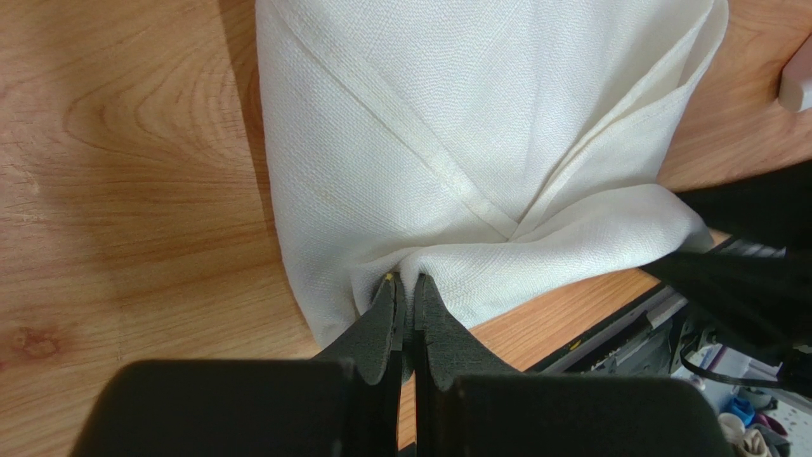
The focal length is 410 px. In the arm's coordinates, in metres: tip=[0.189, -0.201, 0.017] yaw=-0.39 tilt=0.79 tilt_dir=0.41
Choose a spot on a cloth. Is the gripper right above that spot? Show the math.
Cloth: pixel (472, 118)
Where the gripper would land: (394, 274)
Offset right in the picture ~ 0.034 m
Offset up in the picture ~ 0.056 m
Picture right, in the arm's axes = (cos(yaw), sin(yaw)) = (cos(-0.39), sin(-0.39)) = (0.925, -0.380)
Picture up, in the arm's axes = (-sin(yaw), cos(yaw)) = (0.380, 0.925)
Move = offset right * picture right + offset up * picture up = 0.034 * (0.925, -0.380) + 0.056 * (0.380, 0.925) = (0.053, 0.039) m
Goal = tip + move = (0.189, -0.201) + (0.053, 0.039) = (0.242, -0.162) m
Length of the move = sqrt(0.053**2 + 0.039**2) = 0.066 m
Lined up (within 0.02 m)? 0.066 >= 0.02, so no
